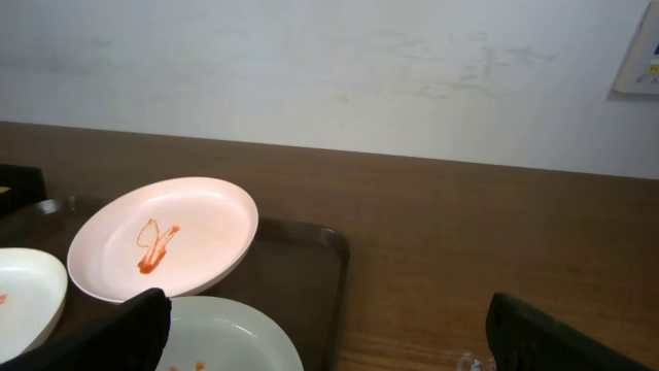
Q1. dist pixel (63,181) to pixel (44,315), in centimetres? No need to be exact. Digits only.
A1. 29

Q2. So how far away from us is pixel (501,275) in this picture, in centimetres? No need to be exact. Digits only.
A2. 35

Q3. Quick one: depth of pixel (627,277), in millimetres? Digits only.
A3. 353

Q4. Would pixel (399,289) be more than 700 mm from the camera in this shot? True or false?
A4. false

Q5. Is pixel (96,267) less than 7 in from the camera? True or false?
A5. false

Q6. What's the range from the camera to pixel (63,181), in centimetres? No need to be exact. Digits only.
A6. 50

